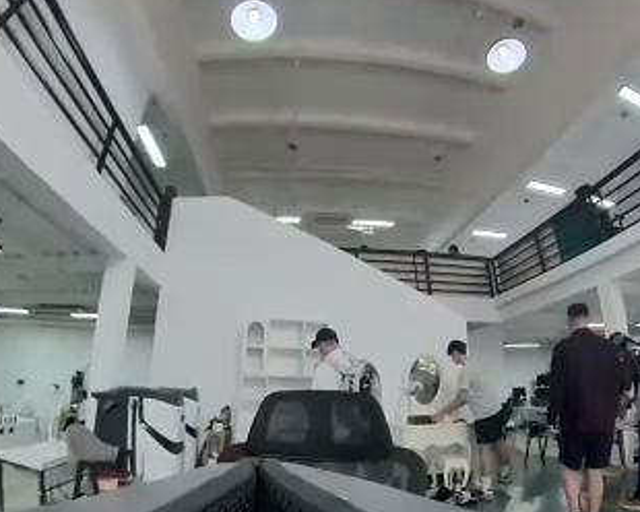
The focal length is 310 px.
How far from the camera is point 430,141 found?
7062 millimetres

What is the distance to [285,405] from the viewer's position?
2.403 feet

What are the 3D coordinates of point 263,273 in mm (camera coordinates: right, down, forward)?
(-743, 226, 4069)

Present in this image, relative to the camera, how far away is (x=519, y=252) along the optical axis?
19.506ft

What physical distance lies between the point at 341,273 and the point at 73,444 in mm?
3557

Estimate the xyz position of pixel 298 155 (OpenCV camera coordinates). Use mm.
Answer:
(-478, -2423, 7491)

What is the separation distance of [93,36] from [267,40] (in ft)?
10.608

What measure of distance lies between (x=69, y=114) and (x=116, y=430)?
274.7cm

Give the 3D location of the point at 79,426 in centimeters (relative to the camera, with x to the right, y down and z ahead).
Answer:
(-169.9, 119.5, 159.6)

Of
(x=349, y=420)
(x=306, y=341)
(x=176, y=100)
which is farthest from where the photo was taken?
(x=176, y=100)

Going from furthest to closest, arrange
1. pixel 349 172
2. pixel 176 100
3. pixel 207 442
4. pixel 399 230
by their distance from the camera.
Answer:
pixel 399 230
pixel 349 172
pixel 176 100
pixel 207 442

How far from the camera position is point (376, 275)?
434.7cm

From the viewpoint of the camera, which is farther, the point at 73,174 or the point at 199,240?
the point at 199,240

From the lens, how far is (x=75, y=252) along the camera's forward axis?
10.947 feet

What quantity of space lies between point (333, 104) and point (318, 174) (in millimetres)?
2011

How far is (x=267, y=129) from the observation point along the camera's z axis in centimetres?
678.0

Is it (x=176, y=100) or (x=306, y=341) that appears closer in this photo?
(x=306, y=341)

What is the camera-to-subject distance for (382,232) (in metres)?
10.247

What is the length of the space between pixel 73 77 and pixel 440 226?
8.763 m

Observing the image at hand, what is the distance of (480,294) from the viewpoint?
6.426 metres

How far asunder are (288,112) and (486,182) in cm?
473.4

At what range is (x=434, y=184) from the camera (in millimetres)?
8268

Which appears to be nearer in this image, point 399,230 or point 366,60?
point 366,60
